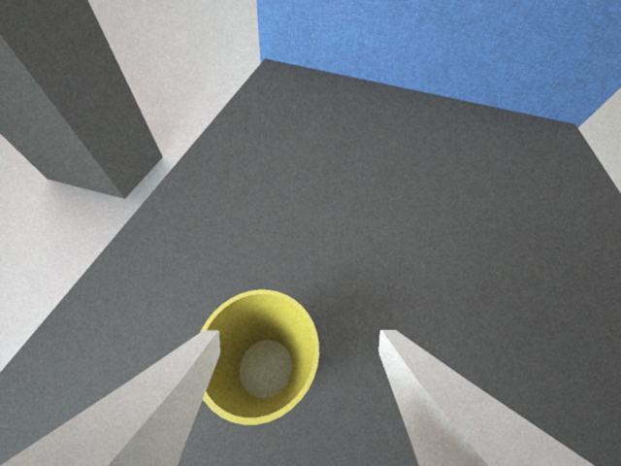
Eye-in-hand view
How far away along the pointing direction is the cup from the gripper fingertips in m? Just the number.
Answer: 0.122
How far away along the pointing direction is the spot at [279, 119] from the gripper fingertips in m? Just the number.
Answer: 0.411
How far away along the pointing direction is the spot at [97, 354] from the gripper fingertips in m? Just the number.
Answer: 0.121
